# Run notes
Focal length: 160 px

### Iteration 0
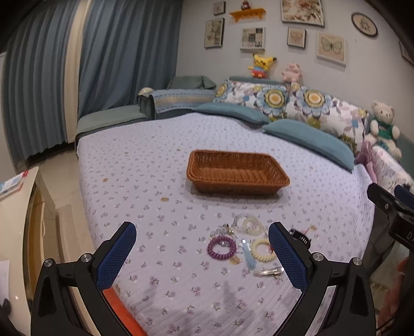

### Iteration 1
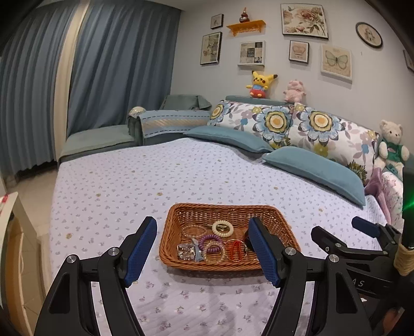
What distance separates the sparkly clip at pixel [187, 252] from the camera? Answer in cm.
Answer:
Depth: 31.9 centimeters.
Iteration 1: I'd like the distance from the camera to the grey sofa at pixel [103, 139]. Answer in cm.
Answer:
Looks like 119.0 centimeters.
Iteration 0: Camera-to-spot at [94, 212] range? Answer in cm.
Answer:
Looks like 32.7 centimeters.
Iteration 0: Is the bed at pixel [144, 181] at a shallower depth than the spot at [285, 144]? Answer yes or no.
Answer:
yes
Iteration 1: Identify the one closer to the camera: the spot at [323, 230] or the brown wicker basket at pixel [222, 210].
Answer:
The spot at [323, 230] is closer to the camera.
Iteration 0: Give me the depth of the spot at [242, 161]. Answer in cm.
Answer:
Maybe 54.7 centimeters.
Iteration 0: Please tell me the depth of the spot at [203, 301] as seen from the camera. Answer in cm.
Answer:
The depth is 18.9 centimeters.
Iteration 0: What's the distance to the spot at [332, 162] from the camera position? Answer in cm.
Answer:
Maybe 67.0 centimeters.
